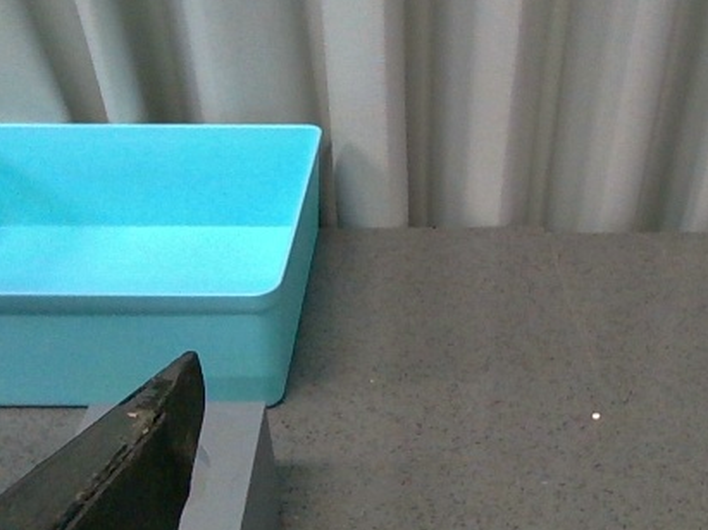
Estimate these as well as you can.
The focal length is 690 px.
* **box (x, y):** (86, 250)
